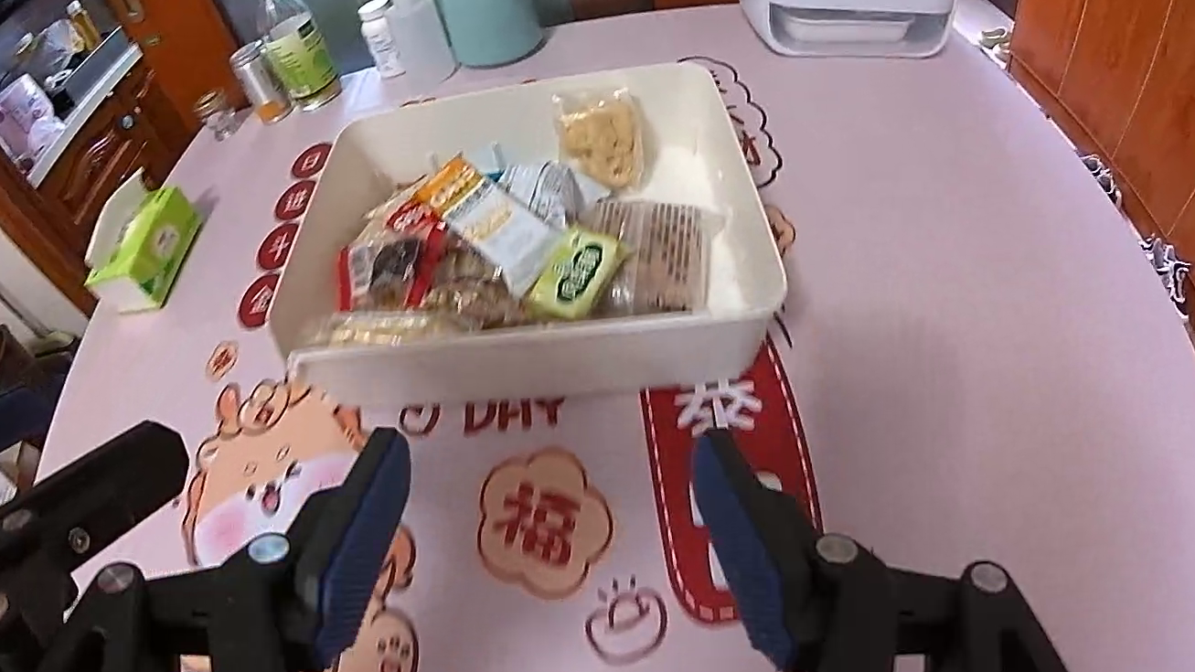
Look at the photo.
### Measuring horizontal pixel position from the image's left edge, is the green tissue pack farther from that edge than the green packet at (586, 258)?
No

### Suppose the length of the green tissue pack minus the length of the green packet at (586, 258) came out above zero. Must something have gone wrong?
No

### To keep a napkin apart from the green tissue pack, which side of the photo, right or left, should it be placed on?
Right

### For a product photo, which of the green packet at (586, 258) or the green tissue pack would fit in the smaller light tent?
The green packet

